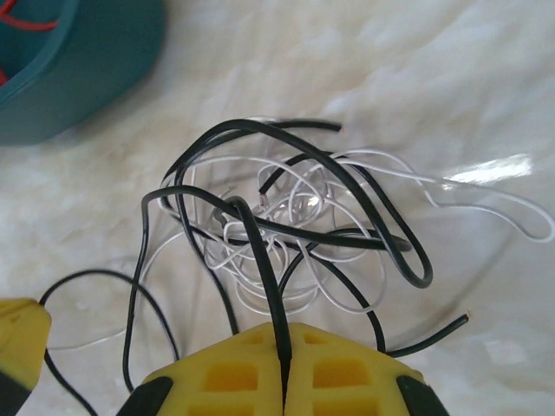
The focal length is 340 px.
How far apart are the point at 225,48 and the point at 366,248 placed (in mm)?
121

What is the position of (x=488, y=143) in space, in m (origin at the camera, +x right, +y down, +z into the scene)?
(0.088, -0.029, 0.142)

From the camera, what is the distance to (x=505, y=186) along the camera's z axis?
0.142m

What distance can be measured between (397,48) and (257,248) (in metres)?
0.118

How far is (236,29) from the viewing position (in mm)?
169

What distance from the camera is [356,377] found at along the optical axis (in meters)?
0.069

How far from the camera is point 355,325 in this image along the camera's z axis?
16.8 centimetres

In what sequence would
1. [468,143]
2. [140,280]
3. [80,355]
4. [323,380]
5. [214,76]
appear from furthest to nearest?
[80,355] > [140,280] > [214,76] > [468,143] > [323,380]

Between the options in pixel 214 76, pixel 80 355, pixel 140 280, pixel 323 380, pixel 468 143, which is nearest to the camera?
pixel 323 380

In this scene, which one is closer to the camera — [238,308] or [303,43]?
[303,43]

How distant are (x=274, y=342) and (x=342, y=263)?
0.312ft

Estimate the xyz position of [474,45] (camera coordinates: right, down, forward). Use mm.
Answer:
(81, -69, 139)

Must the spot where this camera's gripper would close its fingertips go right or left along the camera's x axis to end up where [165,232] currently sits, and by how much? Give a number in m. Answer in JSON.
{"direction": "left", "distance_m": 0.065}

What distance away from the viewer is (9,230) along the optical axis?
0.771ft

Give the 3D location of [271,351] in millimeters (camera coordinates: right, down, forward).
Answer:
(-1, 30, 73)

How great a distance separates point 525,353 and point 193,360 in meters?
0.149

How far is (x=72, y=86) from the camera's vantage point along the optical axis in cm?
14.8

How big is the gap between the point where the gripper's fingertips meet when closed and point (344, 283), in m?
0.077

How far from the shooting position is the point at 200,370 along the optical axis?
66 mm

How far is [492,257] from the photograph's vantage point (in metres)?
0.146

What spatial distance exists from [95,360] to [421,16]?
26.9 cm

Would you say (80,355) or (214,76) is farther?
(80,355)

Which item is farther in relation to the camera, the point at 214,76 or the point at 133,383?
the point at 133,383

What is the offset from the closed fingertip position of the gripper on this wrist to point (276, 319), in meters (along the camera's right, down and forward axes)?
(-0.001, -0.012, -0.019)

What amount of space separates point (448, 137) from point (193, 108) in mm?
126

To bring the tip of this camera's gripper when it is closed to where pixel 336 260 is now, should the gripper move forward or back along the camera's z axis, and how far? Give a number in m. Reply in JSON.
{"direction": "forward", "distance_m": 0.072}

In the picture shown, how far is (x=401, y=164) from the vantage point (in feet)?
0.501
